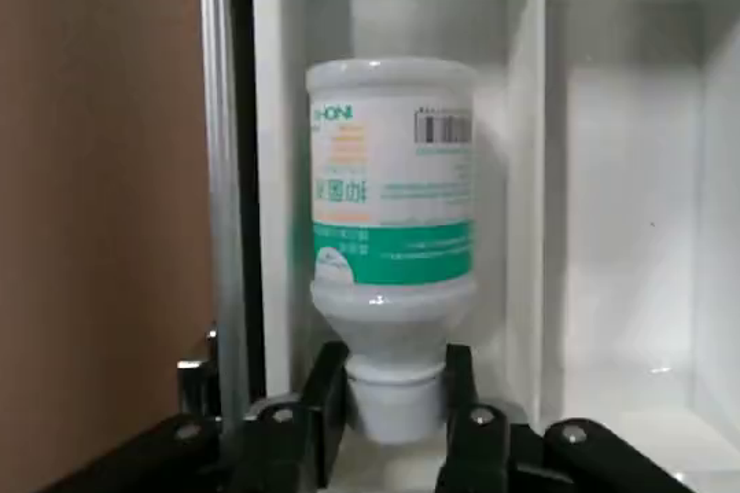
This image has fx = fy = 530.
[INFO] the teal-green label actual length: 4 centimetres
